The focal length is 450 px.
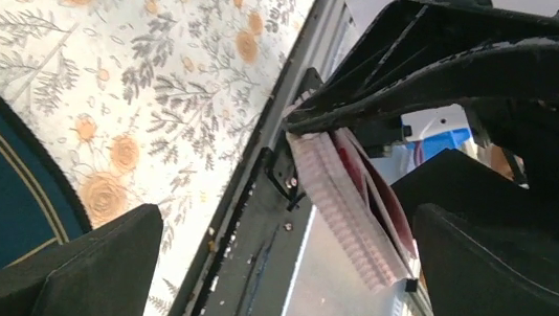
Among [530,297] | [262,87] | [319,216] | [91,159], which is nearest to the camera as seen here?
[530,297]

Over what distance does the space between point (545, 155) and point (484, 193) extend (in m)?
0.037

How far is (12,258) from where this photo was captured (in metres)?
0.282

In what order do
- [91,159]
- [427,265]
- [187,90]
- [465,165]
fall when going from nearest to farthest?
[427,265] < [465,165] < [91,159] < [187,90]

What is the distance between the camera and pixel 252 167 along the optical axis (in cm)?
51.4

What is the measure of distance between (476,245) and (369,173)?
8.1cm

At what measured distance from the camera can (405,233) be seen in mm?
185

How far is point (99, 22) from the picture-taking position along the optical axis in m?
0.360

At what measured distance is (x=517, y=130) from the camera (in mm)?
188

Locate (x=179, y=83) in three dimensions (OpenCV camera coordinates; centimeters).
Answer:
(-9.4, -7.1, 42.8)

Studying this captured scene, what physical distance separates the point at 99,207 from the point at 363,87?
0.790 ft

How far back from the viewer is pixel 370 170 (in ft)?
0.595

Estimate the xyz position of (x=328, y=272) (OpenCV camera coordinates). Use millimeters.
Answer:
(68, 158, 624)

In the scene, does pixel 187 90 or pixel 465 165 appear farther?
pixel 187 90

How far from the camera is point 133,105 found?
1.244ft

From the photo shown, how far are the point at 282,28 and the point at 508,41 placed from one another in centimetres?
48.9

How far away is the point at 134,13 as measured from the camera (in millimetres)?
391

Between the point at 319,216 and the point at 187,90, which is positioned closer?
the point at 187,90

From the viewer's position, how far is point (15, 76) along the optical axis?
0.300 metres

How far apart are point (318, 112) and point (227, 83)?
0.314 metres

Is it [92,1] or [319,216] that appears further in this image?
[319,216]

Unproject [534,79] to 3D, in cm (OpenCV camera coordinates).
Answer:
(7.8, -2.4, 13.4)

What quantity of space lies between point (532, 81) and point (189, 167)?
0.337 meters
